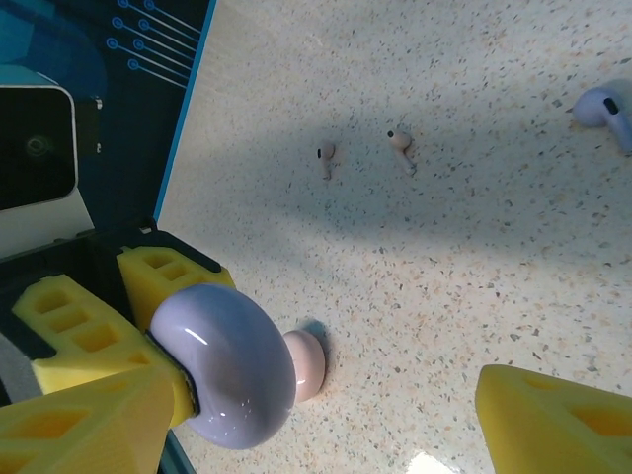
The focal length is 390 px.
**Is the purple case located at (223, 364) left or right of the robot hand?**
Left.

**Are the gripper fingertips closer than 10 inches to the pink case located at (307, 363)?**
Yes.

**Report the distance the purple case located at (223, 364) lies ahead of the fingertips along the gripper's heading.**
~0.6 centimeters.

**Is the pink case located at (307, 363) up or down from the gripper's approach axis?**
Down.

